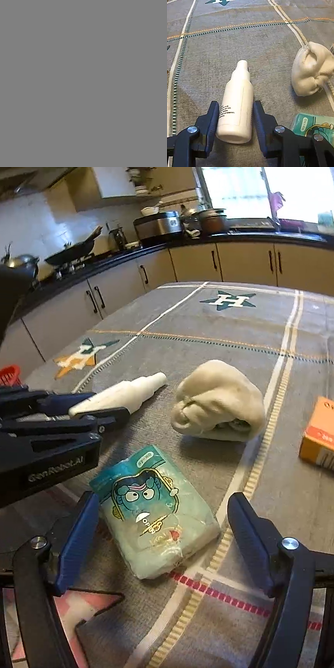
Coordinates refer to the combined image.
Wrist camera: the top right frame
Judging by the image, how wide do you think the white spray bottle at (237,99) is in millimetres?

Just about 28mm.

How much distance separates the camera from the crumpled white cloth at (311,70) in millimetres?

Roughly 105mm from the viewpoint.

